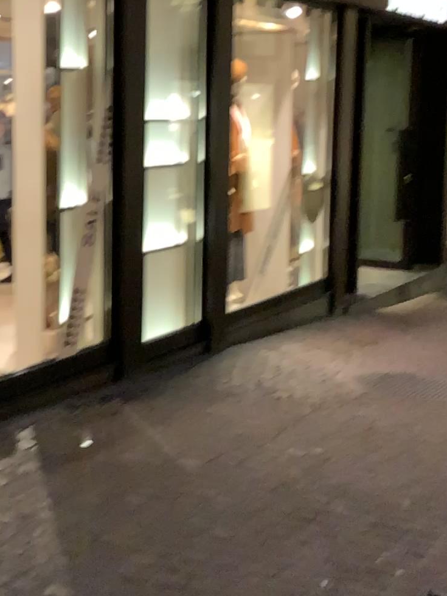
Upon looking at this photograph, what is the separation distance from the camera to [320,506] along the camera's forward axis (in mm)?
3976

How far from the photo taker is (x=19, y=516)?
3.67 metres

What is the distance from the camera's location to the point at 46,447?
4.45 metres

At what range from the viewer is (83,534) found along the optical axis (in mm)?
3558

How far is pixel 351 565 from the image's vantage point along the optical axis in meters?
3.47

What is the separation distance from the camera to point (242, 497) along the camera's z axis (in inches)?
158
